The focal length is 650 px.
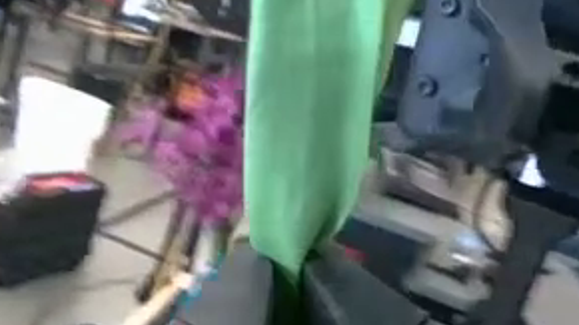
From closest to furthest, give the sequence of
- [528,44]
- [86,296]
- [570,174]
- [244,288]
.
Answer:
[244,288] < [528,44] < [570,174] < [86,296]

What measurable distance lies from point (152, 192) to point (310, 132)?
410.0 cm

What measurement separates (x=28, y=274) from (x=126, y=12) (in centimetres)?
298.7

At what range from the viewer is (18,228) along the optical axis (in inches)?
91.79

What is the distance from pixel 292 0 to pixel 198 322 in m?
0.046

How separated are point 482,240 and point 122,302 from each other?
5.468 ft

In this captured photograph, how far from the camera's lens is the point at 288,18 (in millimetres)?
92

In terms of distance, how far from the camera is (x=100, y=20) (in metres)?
4.982

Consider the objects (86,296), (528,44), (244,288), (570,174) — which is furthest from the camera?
(86,296)

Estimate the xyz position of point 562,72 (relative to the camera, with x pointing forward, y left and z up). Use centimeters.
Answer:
(20.4, -8.1, 2.7)

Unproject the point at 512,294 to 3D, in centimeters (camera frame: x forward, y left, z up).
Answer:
(67.7, -22.1, -13.2)

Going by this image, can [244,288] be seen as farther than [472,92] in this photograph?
No

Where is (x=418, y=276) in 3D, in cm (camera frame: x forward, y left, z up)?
(114.4, -21.7, -19.5)

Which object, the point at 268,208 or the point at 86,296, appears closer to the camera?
the point at 268,208

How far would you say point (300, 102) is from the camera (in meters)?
0.095

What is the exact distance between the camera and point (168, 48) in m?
4.996

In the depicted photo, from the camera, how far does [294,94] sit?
95 millimetres

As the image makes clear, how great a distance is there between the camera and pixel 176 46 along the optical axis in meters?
4.991

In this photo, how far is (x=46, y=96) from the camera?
10.372ft

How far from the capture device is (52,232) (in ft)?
8.210

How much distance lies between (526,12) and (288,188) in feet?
0.383

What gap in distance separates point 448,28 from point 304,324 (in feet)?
0.419

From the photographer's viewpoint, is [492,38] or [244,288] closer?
[244,288]
